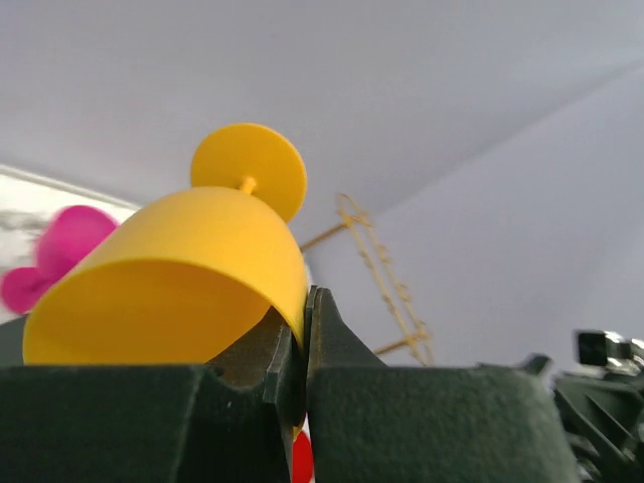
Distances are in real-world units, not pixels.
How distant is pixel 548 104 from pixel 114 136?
2.868 feet

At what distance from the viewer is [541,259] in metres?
0.851

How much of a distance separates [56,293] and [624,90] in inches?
41.77

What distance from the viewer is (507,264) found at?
88.9cm

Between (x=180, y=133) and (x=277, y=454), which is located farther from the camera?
(x=180, y=133)

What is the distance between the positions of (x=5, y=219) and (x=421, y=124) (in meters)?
0.723

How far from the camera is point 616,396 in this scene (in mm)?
359

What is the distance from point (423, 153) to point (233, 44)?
50.8 centimetres

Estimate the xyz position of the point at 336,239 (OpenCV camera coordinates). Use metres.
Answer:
(0.033, -0.019, 1.168)

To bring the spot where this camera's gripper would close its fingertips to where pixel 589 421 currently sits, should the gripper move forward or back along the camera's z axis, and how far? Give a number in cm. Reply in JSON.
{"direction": "forward", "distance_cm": 19.5}

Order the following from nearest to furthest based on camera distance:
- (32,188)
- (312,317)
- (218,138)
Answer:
(312,317) < (218,138) < (32,188)

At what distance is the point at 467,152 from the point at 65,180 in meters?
0.838

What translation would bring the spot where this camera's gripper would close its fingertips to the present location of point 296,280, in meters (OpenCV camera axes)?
(-0.002, -0.008, -0.024)

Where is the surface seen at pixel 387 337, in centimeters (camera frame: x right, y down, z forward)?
(16.1, 23.5, 101.7)

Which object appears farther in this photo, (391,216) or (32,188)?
(391,216)

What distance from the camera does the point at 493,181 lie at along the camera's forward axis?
943 millimetres

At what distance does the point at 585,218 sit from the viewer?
0.818 m

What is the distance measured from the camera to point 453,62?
0.674m

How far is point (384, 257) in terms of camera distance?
1.045 m

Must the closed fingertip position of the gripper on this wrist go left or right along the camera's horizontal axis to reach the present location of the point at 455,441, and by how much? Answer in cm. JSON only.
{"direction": "right", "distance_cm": 1.7}

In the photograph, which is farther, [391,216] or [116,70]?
[391,216]

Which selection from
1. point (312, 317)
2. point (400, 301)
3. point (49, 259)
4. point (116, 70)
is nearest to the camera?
point (312, 317)

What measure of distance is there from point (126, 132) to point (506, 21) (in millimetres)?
628

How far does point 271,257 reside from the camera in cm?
11.9

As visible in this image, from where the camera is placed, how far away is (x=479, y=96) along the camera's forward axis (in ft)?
2.542

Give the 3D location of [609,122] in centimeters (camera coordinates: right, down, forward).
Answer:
(60.3, -26.3, 82.8)

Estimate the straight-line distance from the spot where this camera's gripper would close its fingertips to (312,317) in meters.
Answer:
0.038
